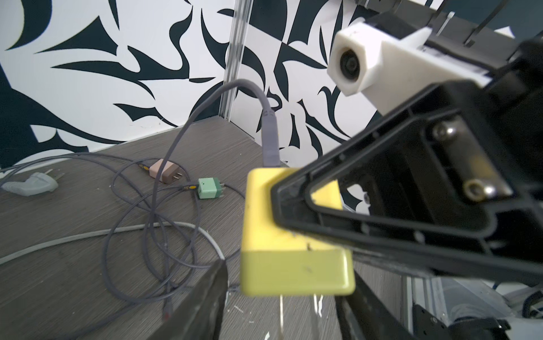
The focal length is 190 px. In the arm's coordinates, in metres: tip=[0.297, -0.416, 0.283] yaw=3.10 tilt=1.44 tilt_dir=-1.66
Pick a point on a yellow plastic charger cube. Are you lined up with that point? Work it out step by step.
Yellow plastic charger cube: at (293, 264)
Spot straight below the gripper: (276, 271)
Error right in the picture: about -0.004 m
Error up in the picture: about -0.013 m, after correcting for the viewing angle (in raw pixels, the point is above the landing spot)
Picture right, in the arm's axes = (cos(yaw), sin(yaw)) = (cos(3.10), sin(3.10)) = (-0.999, 0.042)
Picture up, in the arm's axes = (-sin(yaw), cos(yaw)) = (-0.042, -0.999)
Move = error right * picture right + error up * picture up = -0.004 * (-0.999, 0.042) + (-0.013) * (-0.042, -0.999) = (0.005, 0.013) m
Goal = tip + move = (0.297, -0.416) + (0.005, 0.013) = (0.302, -0.403) m
Length of the move = sqrt(0.005^2 + 0.013^2) = 0.014 m
Lined up (within 0.02 m)? 0.014 < 0.02, so yes
